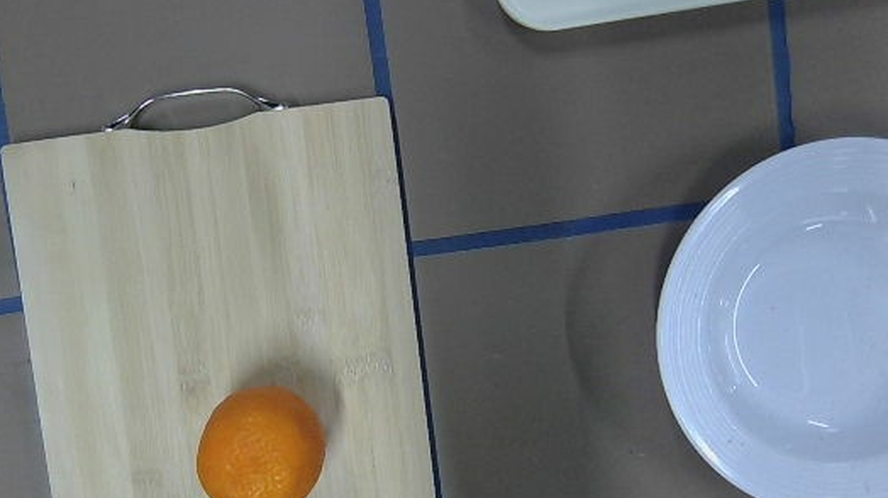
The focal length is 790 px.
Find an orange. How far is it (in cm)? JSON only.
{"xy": [263, 453], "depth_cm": 41.9}
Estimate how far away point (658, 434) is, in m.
0.50
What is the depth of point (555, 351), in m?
0.49
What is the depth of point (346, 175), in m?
0.48
